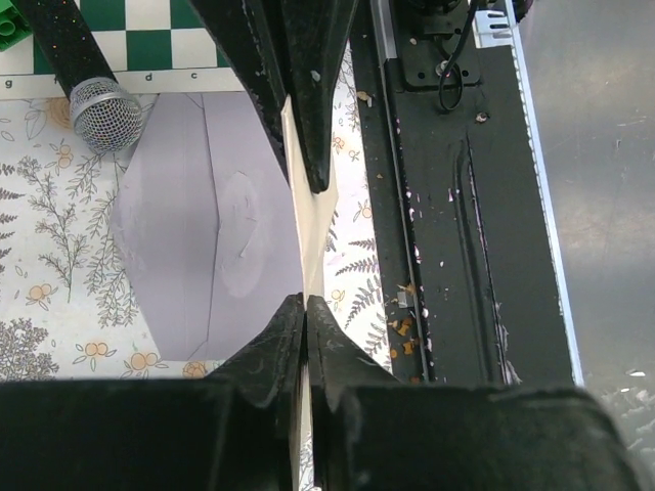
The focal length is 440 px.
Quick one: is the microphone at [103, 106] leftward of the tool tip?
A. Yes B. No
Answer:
A.
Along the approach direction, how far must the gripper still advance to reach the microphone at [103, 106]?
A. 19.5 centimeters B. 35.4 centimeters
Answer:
A.
